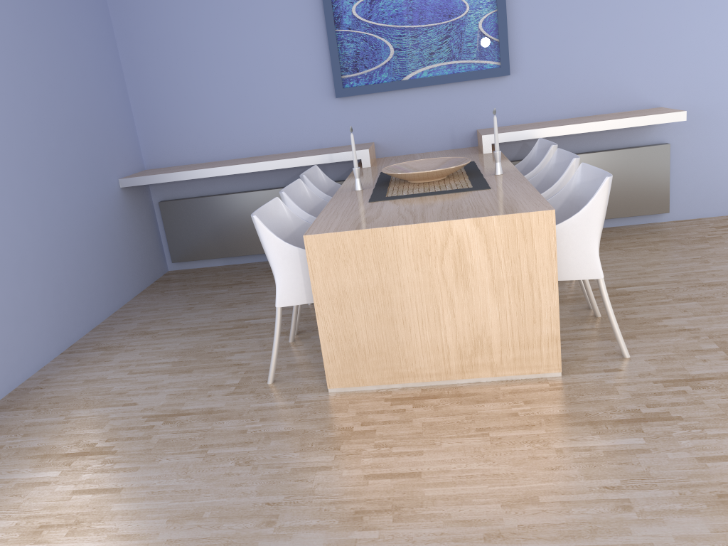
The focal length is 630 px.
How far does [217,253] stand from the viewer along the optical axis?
16.6ft

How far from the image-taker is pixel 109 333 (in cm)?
392

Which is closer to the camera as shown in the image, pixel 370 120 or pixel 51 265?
pixel 51 265

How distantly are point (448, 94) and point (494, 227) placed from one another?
2.38 meters

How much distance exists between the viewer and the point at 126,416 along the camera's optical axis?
2809mm

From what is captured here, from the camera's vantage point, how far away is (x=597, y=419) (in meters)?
2.31

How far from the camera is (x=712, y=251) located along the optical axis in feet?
12.9

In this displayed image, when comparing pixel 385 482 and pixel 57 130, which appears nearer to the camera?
pixel 385 482

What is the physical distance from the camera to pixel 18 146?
3480 mm

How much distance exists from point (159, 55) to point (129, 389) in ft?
9.02

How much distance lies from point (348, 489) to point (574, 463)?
75 centimetres

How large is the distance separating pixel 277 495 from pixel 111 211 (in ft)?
9.75

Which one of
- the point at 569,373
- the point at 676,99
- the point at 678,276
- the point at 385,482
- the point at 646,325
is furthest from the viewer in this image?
the point at 676,99

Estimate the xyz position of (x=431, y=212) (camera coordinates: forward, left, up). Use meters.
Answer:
(2.67, -0.28, 0.25)

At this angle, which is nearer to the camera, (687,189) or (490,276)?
(490,276)

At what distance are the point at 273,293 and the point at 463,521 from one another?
2612 millimetres

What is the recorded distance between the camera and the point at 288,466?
89.7 inches

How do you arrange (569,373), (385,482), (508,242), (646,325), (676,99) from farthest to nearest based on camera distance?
(676,99), (646,325), (569,373), (508,242), (385,482)

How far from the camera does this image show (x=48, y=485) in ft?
7.74

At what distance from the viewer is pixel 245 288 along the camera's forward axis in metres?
4.46

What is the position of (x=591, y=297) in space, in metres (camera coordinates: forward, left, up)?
(3.15, -1.14, -0.12)

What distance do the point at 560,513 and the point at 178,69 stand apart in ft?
13.5

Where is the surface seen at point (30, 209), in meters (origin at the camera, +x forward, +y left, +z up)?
(3.54, 1.87, 0.36)
